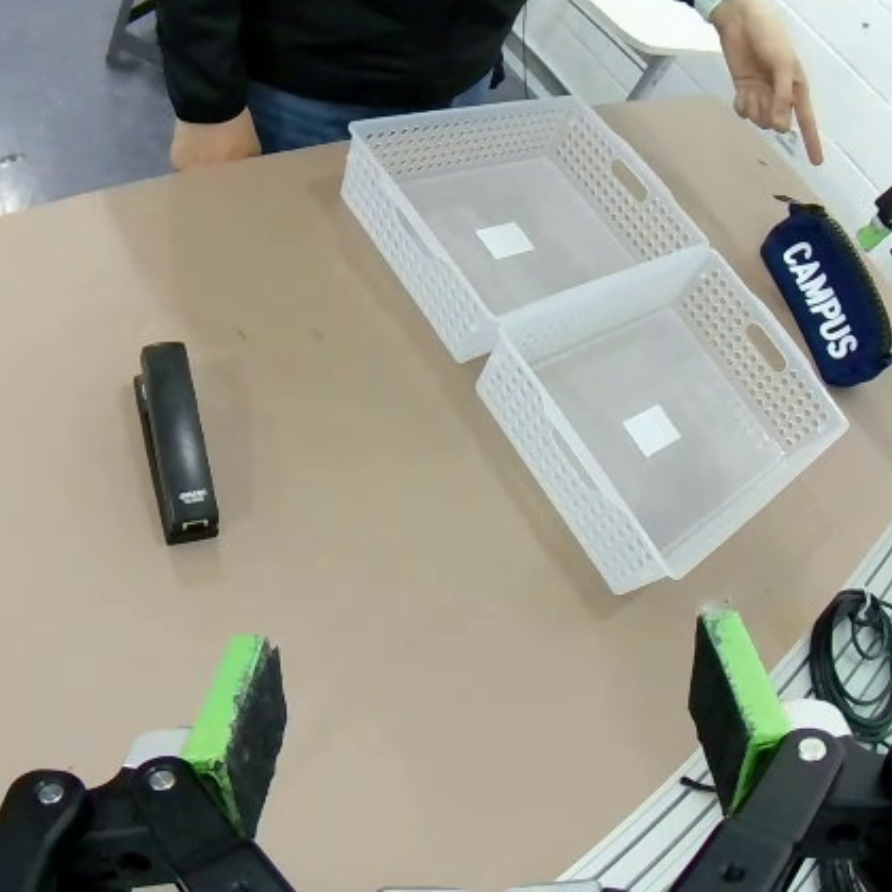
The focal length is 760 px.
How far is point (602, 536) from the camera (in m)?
0.523
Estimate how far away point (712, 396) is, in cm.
69.3
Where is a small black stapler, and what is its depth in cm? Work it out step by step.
Position in the image: (164, 391)
Edges: (154, 344), (194, 538)
Apparent span = sqrt((194 - 154)**2 + (538 - 344)**2) = 198 px
Real span ~ 11.8 cm
Distance from the camera = focal length * real span / apparent span = 760 * 11.8 / 198 = 45.3 cm
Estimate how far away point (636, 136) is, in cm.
88.9
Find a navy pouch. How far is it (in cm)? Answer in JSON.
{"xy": [810, 255], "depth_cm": 76.2}
